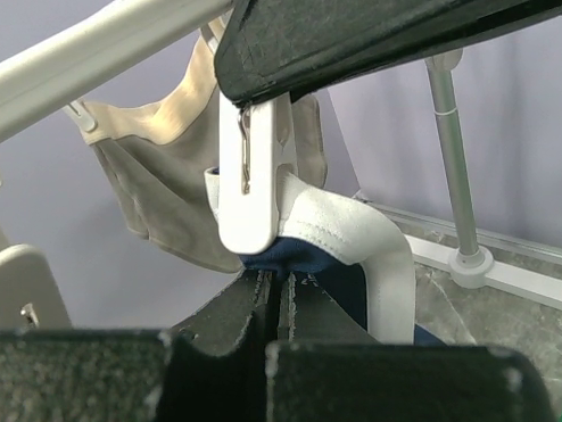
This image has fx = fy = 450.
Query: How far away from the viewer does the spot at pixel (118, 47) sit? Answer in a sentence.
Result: I'd estimate 4.2 inches.
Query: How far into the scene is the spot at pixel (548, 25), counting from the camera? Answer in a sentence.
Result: The depth is 18.0 inches.
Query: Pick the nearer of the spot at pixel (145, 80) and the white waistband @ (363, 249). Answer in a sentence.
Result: The white waistband @ (363, 249) is closest.
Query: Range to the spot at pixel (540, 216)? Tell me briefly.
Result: 24.1 inches or so.
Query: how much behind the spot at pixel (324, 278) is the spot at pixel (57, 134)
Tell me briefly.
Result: Approximately 15.4 inches.
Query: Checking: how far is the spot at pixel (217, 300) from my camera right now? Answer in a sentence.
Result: I'd say 3.8 inches.
